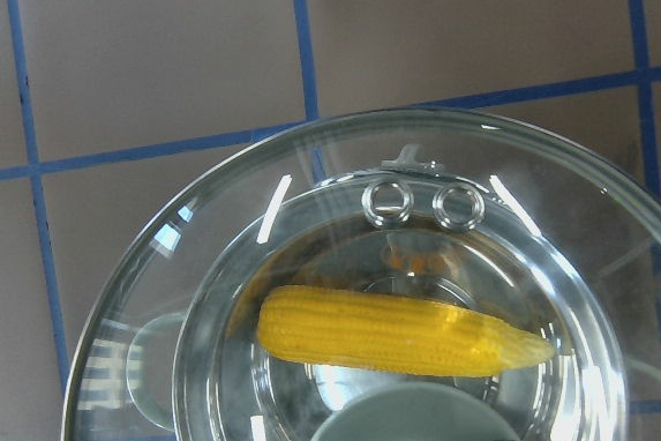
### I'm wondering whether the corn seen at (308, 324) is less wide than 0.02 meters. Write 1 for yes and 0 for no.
0

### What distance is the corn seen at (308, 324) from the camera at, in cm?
24.3 centimeters

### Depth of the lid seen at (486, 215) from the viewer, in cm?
22.8 centimeters

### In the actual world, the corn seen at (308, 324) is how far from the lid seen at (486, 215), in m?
0.093 meters

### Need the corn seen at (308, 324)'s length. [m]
0.139 meters

